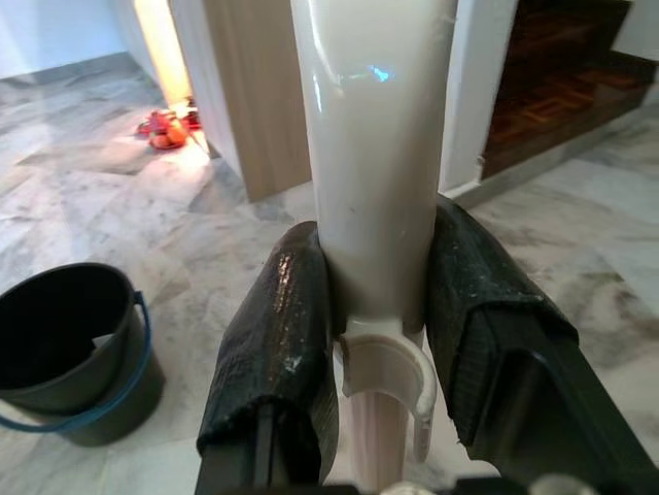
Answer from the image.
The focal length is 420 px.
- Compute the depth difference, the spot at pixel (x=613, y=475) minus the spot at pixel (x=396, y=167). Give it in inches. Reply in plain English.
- The offset in depth of the spot at pixel (x=613, y=475) relative to the spot at pixel (x=396, y=167) is 0.8 inches.
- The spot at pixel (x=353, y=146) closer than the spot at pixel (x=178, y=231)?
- Yes.
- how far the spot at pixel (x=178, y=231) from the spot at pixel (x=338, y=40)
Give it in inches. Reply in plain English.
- Taking depth into account, the spot at pixel (x=178, y=231) and the spot at pixel (x=338, y=40) are 53.1 inches apart.
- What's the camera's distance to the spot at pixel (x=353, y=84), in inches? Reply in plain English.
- Along the camera's viewing axis, the spot at pixel (x=353, y=84) is 2.4 inches out.
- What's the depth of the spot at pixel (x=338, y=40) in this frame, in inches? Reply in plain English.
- Seen from the camera, the spot at pixel (x=338, y=40) lies at a depth of 2.3 inches.
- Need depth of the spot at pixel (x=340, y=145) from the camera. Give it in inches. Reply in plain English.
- The camera is separated from the spot at pixel (x=340, y=145) by 2.5 inches.
